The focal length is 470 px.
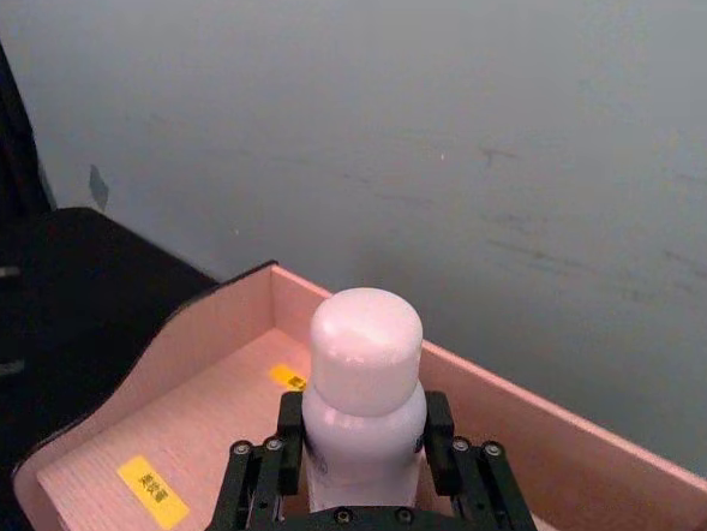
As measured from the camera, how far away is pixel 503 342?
1.137ft

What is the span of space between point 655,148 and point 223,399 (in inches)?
11.06

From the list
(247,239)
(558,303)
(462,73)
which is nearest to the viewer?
(462,73)

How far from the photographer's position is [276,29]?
364 millimetres

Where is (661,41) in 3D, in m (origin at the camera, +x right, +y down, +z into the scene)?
(0.144, -0.104, 0.221)

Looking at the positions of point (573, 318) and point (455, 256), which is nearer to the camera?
point (573, 318)

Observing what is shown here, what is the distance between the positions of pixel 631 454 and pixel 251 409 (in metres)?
0.202

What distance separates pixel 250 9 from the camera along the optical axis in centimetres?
37.3

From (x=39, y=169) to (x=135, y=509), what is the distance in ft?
2.678

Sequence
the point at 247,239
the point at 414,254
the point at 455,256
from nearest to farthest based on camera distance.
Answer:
1. the point at 455,256
2. the point at 414,254
3. the point at 247,239

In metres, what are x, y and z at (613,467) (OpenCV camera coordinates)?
(0.116, 0.090, 0.213)

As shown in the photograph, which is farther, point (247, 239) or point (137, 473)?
point (247, 239)

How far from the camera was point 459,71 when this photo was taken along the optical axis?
0.942ft

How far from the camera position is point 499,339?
34.7 cm

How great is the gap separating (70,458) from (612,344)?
324 millimetres

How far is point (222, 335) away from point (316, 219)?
0.481 ft

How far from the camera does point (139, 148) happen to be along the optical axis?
22.77 inches

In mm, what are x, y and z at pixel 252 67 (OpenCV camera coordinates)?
(-86, -168, 398)

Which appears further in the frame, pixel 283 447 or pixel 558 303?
pixel 558 303

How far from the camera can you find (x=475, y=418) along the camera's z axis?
10.11 inches

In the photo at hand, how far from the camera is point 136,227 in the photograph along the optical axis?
0.675 m

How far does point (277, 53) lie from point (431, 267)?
8.23 inches

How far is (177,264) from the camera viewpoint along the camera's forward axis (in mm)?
604
